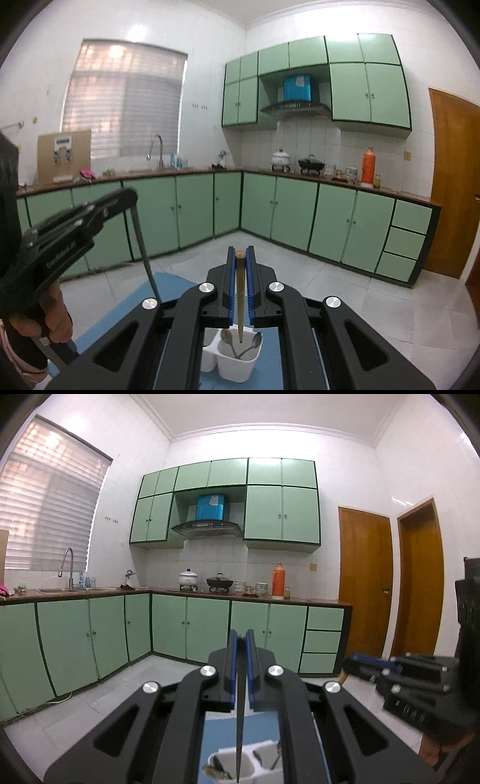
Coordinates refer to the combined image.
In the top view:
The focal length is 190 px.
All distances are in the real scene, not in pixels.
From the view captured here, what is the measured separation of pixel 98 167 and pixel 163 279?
1571 mm

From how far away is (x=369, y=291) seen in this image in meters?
1.134

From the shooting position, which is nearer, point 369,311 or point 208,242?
point 369,311

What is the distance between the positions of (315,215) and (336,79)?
1386mm

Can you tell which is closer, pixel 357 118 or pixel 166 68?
pixel 357 118

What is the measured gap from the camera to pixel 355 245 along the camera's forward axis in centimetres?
139.6

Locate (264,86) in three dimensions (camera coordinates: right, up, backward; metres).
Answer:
(0.306, 1.527, -2.026)

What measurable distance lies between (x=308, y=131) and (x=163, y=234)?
2.035m

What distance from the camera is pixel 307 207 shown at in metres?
1.702

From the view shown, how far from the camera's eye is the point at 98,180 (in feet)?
3.487

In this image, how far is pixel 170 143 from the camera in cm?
199.7

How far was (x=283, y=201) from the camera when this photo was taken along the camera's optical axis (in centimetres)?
188.4

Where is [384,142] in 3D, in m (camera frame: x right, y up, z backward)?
(1.564, 0.671, -1.466)

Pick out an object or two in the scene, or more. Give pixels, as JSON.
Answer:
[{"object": "tan chopstick", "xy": [240, 296]}, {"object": "white utensil holder", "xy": [234, 356]}]

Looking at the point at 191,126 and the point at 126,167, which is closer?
the point at 126,167

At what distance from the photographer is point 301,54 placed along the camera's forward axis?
57.55 inches

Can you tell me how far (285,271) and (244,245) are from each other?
617 mm

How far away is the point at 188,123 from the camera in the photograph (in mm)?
2111
